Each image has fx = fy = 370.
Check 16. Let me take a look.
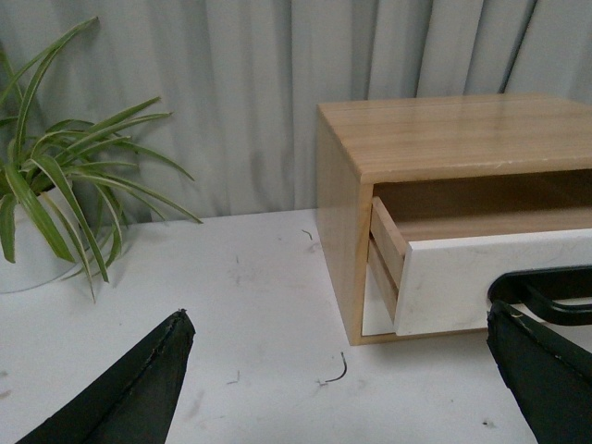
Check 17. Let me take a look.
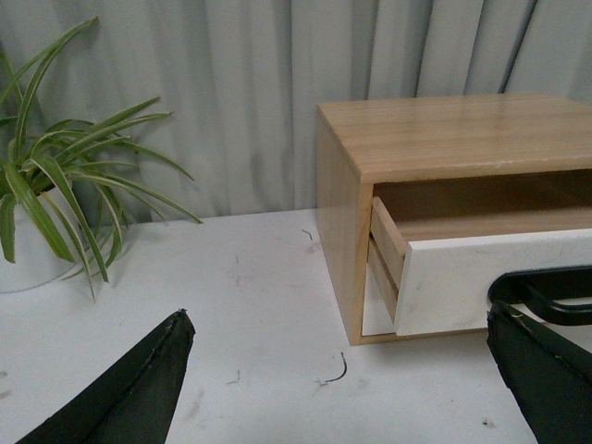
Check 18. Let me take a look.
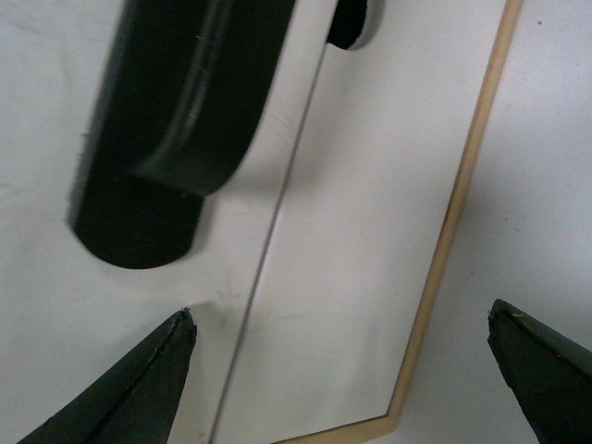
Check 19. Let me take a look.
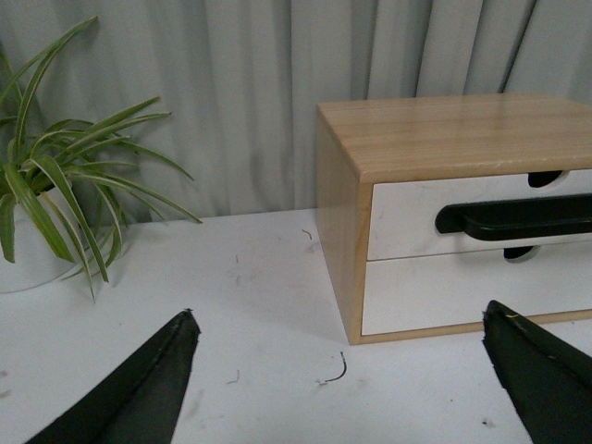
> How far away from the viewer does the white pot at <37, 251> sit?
~484 mm
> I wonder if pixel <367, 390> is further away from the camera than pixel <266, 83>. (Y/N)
N
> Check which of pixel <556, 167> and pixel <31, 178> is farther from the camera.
Pixel <31, 178>
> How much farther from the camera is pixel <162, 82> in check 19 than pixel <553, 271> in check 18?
378 mm
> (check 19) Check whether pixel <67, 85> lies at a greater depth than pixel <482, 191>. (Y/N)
Y
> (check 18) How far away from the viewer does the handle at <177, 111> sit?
~66 mm
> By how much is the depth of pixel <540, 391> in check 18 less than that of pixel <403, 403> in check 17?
266 mm
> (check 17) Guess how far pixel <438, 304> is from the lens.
~254 mm
